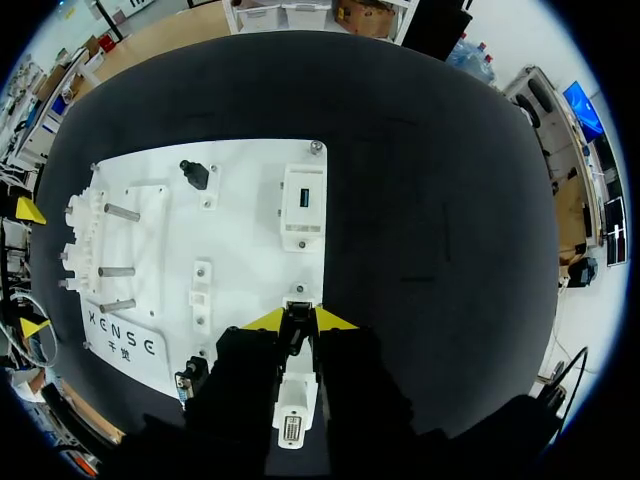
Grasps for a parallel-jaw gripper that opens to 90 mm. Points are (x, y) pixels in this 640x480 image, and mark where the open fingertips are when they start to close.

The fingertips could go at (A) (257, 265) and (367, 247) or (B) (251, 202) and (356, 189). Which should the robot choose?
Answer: B

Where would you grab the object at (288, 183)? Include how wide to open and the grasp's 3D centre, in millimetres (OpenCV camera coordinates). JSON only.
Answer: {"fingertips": [[269, 208], [338, 210]], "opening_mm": 50, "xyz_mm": [-3, -18, 151]}

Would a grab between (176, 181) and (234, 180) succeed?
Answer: Yes

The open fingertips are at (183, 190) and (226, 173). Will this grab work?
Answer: Yes

